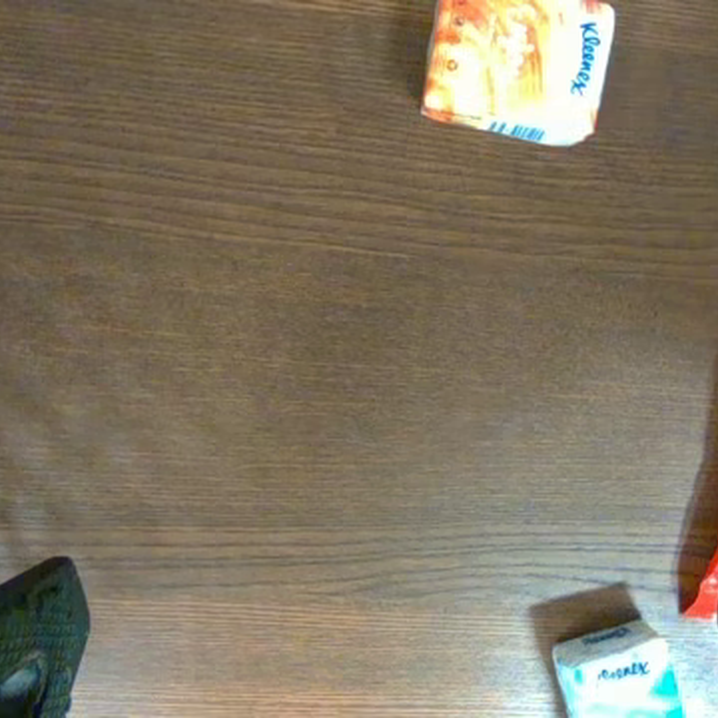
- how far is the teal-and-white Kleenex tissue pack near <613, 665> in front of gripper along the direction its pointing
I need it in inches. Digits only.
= 5.7
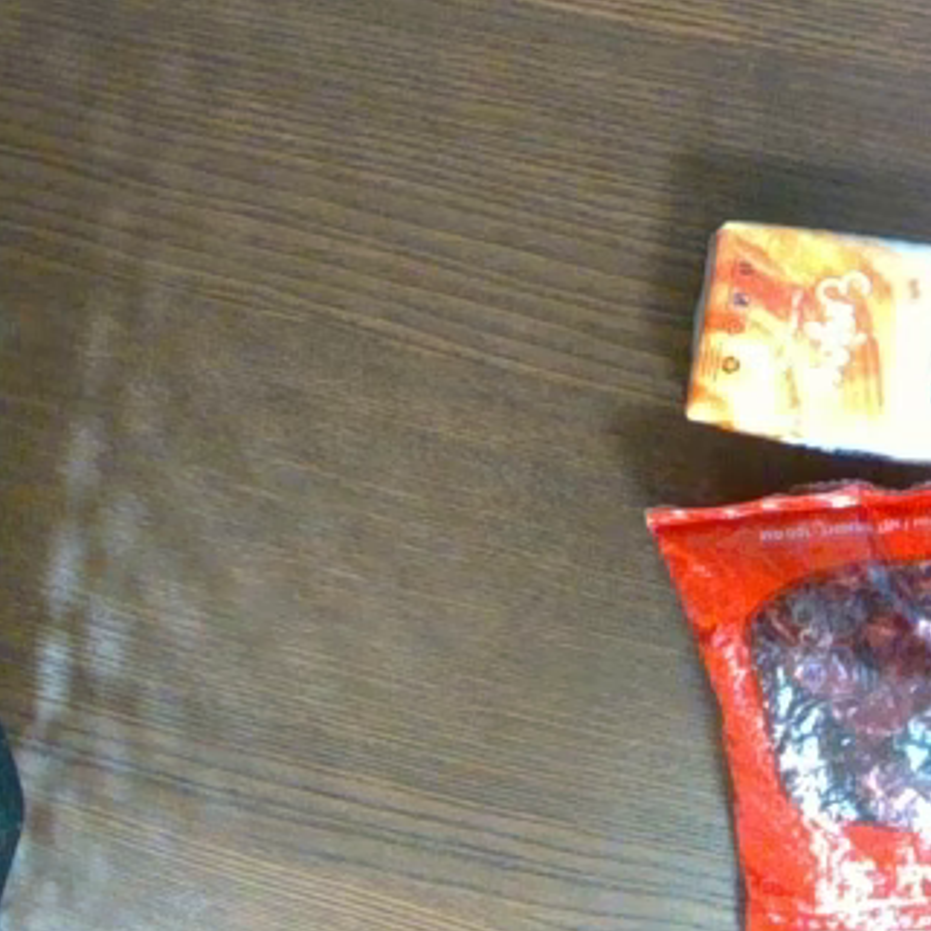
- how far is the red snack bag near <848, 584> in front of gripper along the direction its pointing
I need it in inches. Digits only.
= 5.2
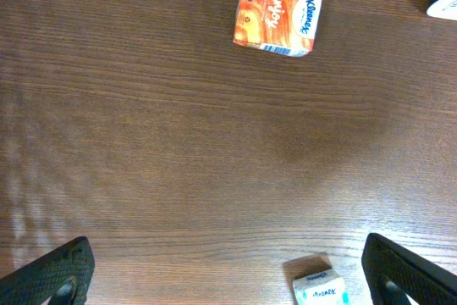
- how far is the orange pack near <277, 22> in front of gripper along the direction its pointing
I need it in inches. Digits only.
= 8.1
